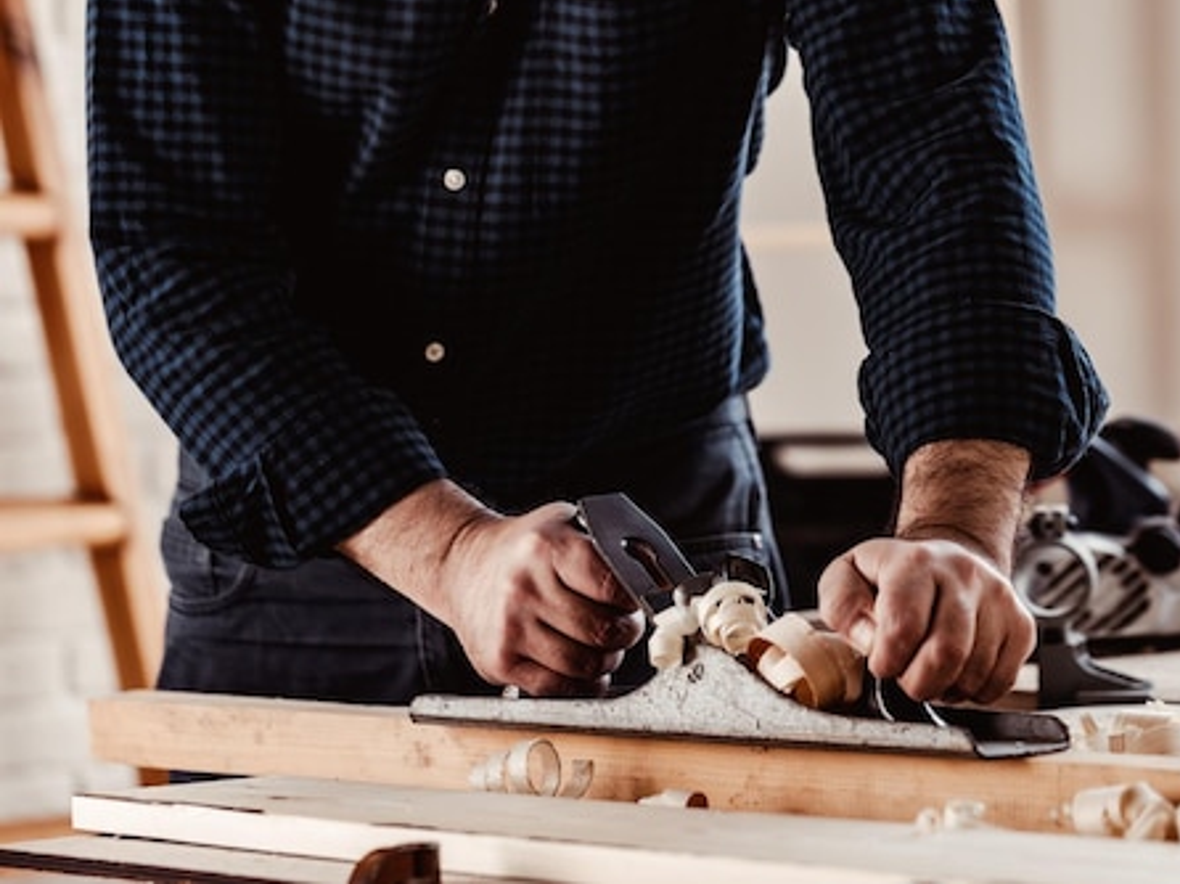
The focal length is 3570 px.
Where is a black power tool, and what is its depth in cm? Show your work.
Location: (1125, 567)
Edges: (1091, 702), (1160, 427)
Size in the image = √((1160 - 1091)² + (702 - 427)²) = 284 px
Physical size ≈ 18.0 cm
Distance from the camera = focal length × physical size / size in the image = 3570 × 18.0 / 284 = 226.3 cm
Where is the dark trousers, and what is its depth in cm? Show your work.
Location: (392, 631)
Edges: (165, 663), (763, 488)
Size in the image = √((763 - 165)² + (663 - 488)²) = 623 px
Physical size ≈ 38.9 cm
Distance from the camera = focal length × physical size / size in the image = 3570 × 38.9 / 623 = 222.9 cm
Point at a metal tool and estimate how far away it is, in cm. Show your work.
Location: (734, 684)
Edges: (416, 700), (1067, 747)
Size in the image = √((1067 - 416)² + (747 - 700)²) = 653 px
Physical size ≈ 32.5 cm
Distance from the camera = focal length × physical size / size in the image = 3570 × 32.5 / 653 = 177.7 cm
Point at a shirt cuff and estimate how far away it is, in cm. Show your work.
Location: (313, 485)
Edges: (197, 538), (421, 435)
Size in the image = √((421 - 197)² + (538 - 435)²) = 247 px
Physical size ≈ 13.5 cm
Distance from the camera = focal length × physical size / size in the image = 3570 × 13.5 / 247 = 195.1 cm
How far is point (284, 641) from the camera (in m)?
2.223
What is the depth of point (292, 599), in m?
2.219
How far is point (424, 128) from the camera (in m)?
2.156
